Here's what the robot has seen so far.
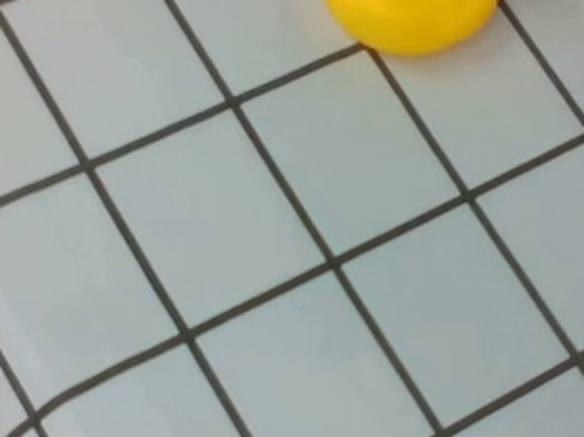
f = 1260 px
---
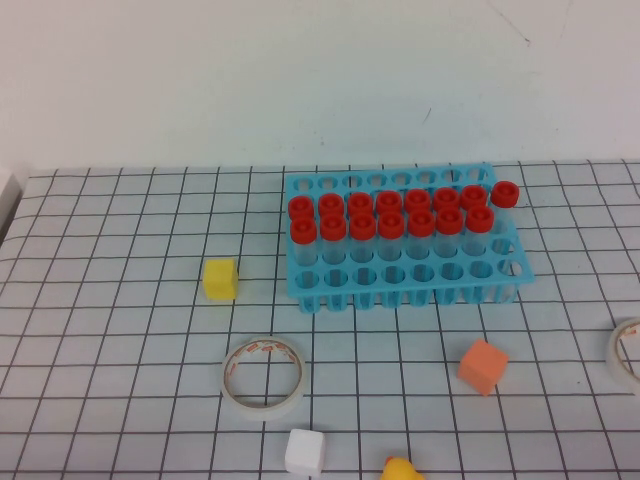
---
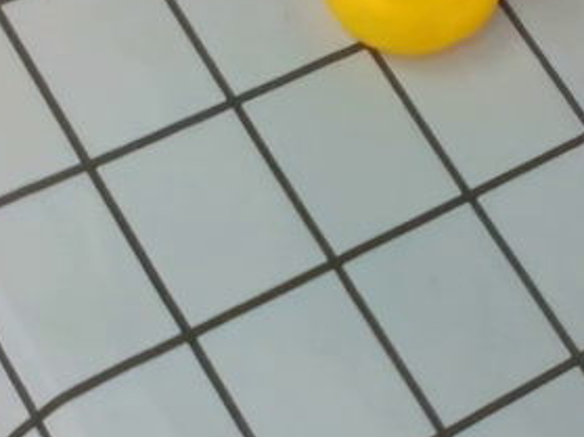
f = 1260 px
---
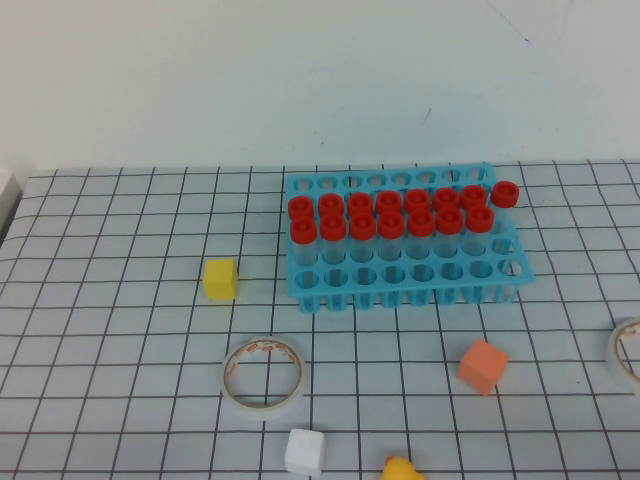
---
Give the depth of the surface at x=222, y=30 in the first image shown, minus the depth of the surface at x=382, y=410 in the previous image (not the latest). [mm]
45
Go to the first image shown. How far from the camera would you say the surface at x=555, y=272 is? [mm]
299
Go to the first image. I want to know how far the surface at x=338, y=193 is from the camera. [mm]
304
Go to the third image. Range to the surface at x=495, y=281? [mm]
296
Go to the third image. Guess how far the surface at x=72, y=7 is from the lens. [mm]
320
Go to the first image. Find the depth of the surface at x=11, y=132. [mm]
303
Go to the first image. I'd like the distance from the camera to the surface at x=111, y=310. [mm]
283
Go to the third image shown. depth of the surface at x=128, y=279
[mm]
287
